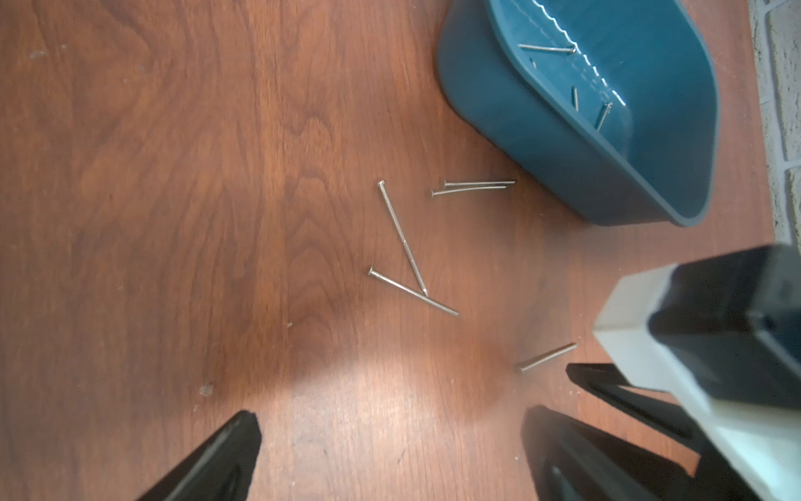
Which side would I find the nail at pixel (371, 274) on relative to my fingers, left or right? Left.
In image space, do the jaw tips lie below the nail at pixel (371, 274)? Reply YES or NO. YES.
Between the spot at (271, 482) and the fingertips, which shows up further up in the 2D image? The fingertips.
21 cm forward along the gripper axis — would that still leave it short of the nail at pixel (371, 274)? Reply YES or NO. NO.
